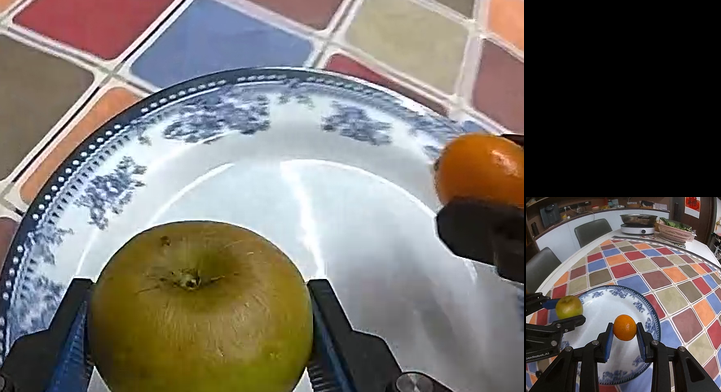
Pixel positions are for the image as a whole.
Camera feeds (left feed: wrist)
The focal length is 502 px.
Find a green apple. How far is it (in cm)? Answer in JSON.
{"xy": [200, 328], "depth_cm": 8.8}
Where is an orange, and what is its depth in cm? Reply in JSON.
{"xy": [489, 171], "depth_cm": 13.1}
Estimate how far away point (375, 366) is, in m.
0.083
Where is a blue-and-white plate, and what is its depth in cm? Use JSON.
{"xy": [368, 132], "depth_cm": 20.3}
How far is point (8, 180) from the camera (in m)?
0.191
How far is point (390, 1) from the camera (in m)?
0.270
